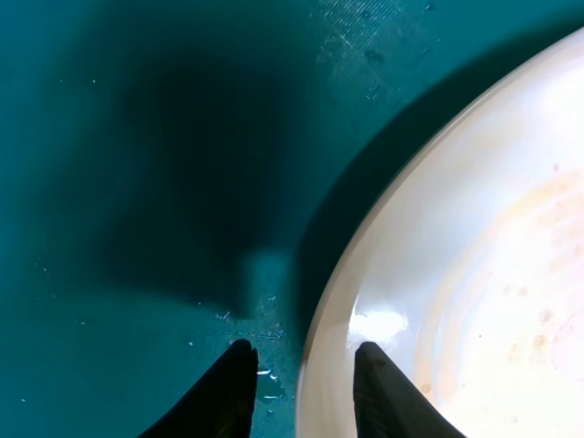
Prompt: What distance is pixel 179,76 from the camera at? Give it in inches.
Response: About 3 inches from the camera.

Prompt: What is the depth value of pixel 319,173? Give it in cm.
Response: I'd say 10 centimeters.

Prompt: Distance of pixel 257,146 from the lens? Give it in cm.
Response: Roughly 9 centimeters.

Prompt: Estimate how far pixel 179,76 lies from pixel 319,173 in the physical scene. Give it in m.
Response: Roughly 0.04 meters.

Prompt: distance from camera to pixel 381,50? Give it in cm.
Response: It's 9 centimeters away.

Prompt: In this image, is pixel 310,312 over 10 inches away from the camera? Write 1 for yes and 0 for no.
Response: 0

